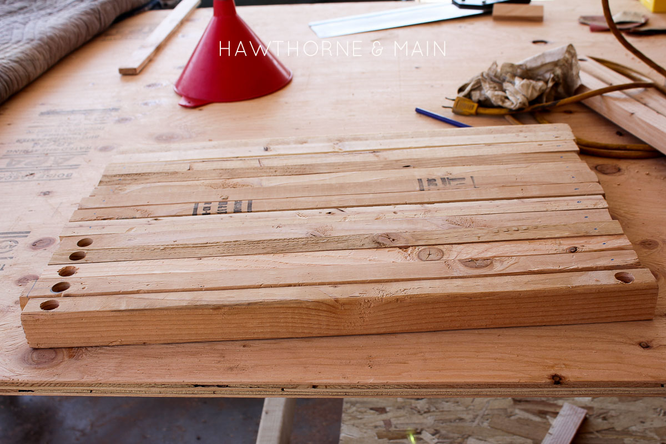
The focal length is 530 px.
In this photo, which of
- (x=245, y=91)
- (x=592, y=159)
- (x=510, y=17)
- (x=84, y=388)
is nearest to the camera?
(x=84, y=388)

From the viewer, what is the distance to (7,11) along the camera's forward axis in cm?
180

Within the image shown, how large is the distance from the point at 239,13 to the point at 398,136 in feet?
4.10

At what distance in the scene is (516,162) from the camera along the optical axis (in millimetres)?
992

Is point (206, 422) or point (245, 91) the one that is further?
point (206, 422)

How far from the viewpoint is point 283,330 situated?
2.49 ft

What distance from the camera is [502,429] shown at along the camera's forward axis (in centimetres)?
154

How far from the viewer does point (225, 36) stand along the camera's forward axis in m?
1.37

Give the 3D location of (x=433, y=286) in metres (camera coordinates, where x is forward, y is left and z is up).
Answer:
(0.74, -0.14, -0.09)

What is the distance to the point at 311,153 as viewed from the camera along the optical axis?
105cm

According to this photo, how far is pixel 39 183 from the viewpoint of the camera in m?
1.15

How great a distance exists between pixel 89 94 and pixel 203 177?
0.75m

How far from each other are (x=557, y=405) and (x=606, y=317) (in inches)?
39.1

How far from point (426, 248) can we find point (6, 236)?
2.55 ft

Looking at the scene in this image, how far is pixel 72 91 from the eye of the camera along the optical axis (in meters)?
1.54

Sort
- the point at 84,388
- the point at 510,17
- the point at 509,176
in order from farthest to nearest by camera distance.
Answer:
1. the point at 510,17
2. the point at 509,176
3. the point at 84,388

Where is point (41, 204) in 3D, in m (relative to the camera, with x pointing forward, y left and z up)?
(1.08, 0.59, 0.04)

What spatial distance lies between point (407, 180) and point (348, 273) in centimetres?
27

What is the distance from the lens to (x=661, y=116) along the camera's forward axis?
1119mm

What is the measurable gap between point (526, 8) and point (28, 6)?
173 cm

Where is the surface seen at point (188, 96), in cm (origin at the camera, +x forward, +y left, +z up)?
(143, 39, 34)

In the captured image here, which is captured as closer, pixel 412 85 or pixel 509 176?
pixel 509 176
